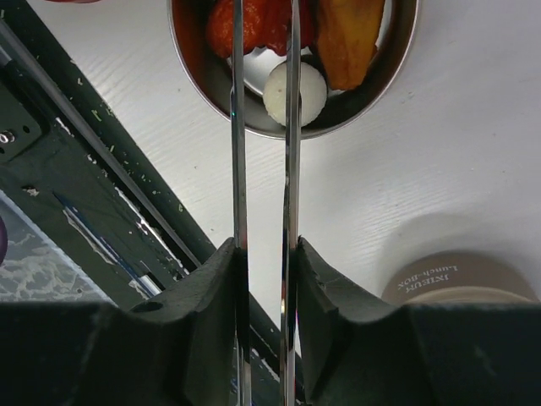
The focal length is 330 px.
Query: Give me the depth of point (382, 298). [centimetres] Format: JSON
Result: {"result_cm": 27.2}
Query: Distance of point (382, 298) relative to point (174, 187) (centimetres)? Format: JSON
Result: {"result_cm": 19.4}
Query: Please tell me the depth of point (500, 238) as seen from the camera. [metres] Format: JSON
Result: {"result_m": 0.235}
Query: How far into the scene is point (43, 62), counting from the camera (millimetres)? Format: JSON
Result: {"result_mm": 245}
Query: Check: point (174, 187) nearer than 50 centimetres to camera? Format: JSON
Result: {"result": true}
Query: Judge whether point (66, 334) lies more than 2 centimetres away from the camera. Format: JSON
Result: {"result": true}
